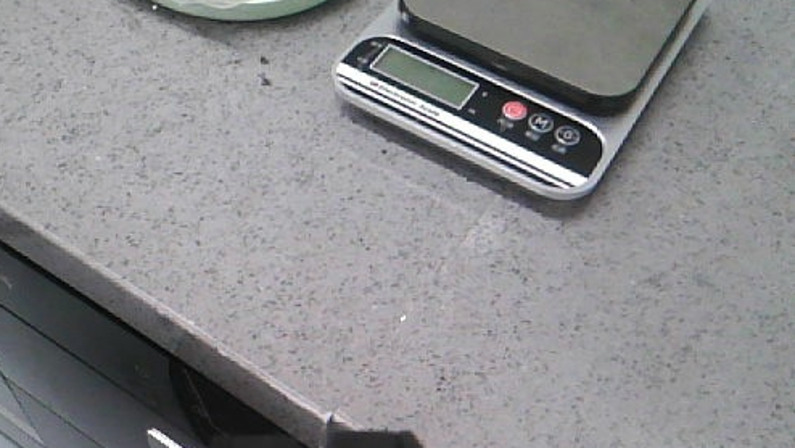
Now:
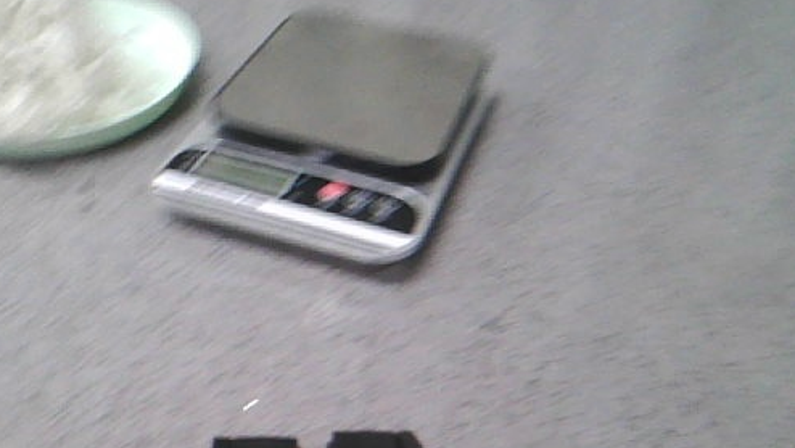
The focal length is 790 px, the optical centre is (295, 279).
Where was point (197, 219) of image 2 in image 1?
[372, 115]
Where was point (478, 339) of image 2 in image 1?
[637, 293]
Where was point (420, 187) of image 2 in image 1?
[606, 121]
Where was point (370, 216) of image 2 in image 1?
[549, 146]
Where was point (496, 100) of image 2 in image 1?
[702, 21]
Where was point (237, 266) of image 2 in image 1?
[406, 172]
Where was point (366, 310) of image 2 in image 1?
[528, 242]
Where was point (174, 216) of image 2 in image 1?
[350, 107]
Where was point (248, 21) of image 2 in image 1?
out of view
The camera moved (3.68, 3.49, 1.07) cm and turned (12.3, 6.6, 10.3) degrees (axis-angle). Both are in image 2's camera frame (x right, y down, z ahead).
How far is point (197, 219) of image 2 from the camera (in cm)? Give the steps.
Match in image 1: (372, 115)
Lens distortion: small
Corrected for the turn = (372, 115) rotated by (-12.3, -6.6, -10.3) degrees = (265, 284)
Disparity in x = 265 − 197 = 68 px
Pixels from centre = 265 − 295 = -30 px
Depth = (focal length × move right − pixels from centre × move ahead) ÷ disparity = (790 × 3.68 − (-30) × 1.07) ÷ 68 = (2907.2 − (-32.1)) ÷ 68 = 2939.3 ÷ 68 = 43.2 cm
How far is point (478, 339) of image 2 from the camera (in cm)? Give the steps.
Match in image 1: (637, 293)
Lens distortion: small
Corrected for the turn = (637, 293) rotated by (-12.3, -6.6, -10.3) degrees = (551, 408)
Disparity in x = 551 − 478 = 73 px
Pixels from centre = 551 − 295 = 256 px
Depth = (focal length × move right − pixels from centre × move ahead) ÷ disparity = (790 × 3.68 − 256 × 1.07) ÷ 73 = (2907.2 − 273.92) ÷ 73 = 2633.28 ÷ 73 = 36.1 cm
